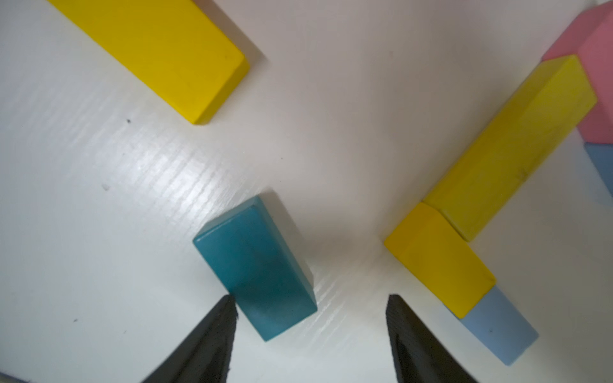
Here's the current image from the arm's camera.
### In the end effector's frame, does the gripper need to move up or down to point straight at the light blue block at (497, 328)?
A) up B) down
B

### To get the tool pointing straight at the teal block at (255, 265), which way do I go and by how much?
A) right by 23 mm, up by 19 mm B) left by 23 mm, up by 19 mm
B

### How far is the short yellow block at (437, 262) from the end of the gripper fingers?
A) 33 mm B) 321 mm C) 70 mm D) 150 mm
C

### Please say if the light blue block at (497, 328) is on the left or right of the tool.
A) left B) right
B

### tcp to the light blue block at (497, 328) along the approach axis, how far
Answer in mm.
20 mm

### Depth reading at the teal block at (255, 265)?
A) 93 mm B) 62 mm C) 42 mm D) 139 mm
A

